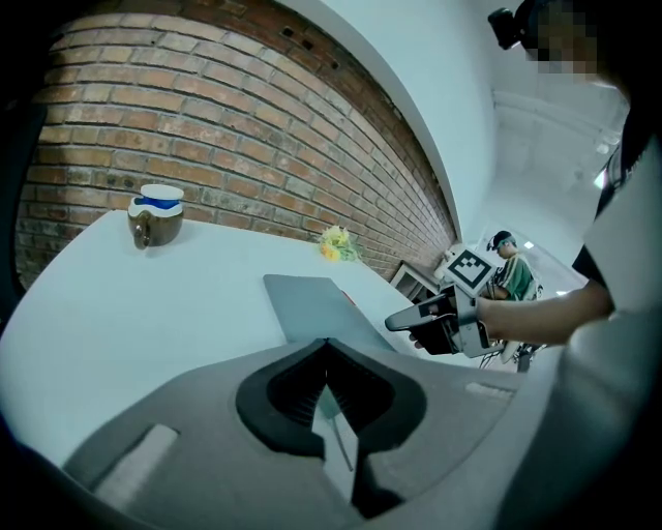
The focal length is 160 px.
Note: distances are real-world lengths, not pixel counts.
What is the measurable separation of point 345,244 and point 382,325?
31.8cm

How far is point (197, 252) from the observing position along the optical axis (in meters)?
0.23

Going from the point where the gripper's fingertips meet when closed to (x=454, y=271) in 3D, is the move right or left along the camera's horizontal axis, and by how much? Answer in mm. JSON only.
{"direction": "right", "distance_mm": 188}

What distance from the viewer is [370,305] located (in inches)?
13.60

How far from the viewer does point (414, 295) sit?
2303mm

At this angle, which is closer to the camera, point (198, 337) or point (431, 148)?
point (198, 337)

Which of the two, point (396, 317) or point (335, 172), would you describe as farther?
point (335, 172)

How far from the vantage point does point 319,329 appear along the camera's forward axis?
0.21 meters

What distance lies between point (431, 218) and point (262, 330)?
5.296 ft

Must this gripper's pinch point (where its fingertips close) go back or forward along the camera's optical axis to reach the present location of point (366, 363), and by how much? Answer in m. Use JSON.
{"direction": "back", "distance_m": 0.040}

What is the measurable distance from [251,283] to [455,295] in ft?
1.02

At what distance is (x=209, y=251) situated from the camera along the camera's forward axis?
252mm

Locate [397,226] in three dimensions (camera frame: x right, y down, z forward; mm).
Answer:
(500, -251, 1017)

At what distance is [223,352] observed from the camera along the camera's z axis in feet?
0.42

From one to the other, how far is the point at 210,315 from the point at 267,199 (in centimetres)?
44.3

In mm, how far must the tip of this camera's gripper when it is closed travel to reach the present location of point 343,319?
145

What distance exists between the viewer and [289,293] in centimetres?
24.6

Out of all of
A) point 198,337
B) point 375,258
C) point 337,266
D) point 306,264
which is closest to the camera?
point 198,337

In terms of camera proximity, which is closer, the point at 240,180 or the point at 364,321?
the point at 364,321

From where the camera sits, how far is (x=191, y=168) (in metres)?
0.32

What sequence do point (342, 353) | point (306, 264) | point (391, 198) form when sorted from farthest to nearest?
1. point (391, 198)
2. point (306, 264)
3. point (342, 353)

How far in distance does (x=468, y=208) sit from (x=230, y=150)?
2.26 metres

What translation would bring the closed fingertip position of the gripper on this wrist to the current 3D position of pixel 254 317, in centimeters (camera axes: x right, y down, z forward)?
(-9.9, 1.8, 7.5)

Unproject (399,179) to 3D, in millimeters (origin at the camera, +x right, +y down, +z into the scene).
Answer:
(420, -470, 780)

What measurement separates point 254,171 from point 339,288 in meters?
0.43

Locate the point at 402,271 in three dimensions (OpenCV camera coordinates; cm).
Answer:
(71.3, 8.8, 135.9)

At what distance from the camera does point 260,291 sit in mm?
231
